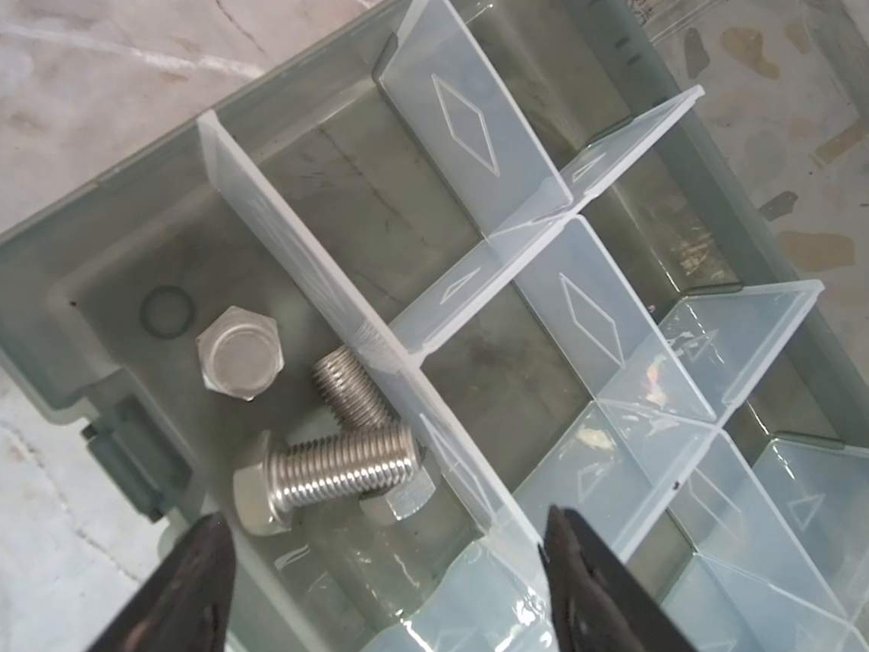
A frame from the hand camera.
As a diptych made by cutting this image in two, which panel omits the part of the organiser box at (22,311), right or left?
Right

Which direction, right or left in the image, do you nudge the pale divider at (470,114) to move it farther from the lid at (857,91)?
Left

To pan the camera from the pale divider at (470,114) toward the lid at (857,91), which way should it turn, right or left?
Right

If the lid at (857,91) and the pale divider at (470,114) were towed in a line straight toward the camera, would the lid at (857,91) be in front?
No

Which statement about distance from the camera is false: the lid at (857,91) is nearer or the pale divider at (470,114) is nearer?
The lid is nearer

